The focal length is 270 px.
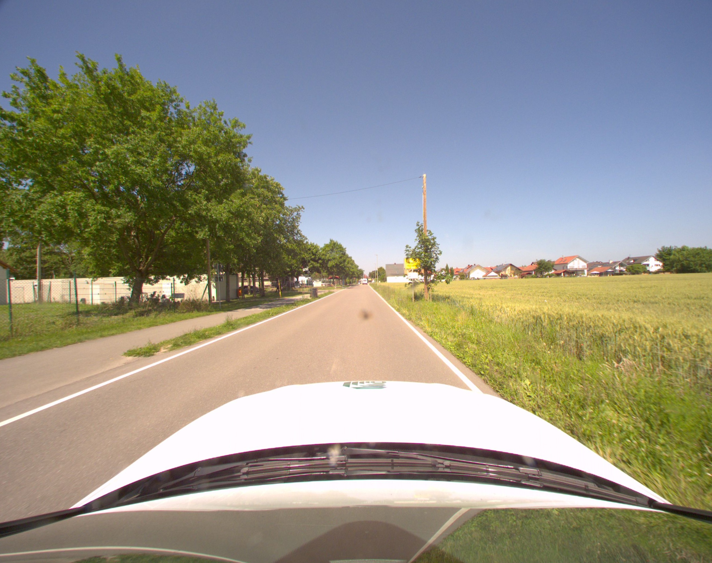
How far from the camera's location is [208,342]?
6.93m

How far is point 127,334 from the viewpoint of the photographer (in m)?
8.23

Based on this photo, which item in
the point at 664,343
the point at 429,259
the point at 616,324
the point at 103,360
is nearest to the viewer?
the point at 664,343

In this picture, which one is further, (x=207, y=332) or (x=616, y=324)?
(x=207, y=332)

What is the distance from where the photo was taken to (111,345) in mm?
6841

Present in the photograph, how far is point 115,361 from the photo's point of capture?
5.46m

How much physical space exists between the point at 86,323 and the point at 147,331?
2.54m

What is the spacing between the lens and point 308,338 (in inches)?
281

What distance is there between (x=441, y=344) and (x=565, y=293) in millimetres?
15218

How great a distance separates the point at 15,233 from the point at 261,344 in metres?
11.9

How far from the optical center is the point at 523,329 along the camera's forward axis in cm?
620

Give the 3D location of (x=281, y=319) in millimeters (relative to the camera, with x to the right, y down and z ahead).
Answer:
(-3361, 1629, 11201)

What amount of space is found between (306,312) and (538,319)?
9.88 m

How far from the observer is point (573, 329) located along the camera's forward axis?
5345mm

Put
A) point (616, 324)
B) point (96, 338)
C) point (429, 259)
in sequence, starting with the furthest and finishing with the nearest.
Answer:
point (429, 259), point (96, 338), point (616, 324)

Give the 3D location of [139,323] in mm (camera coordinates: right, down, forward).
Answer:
(-8528, 1643, 10277)

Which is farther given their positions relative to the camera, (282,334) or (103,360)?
(282,334)

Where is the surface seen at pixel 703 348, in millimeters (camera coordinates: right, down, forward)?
(4335, 863, 3374)

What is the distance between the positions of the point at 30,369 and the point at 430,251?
14426mm

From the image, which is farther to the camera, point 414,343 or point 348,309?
point 348,309

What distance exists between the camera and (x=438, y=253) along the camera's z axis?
14.8m

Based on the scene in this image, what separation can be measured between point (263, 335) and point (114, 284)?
31.6m

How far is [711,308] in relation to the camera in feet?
26.9
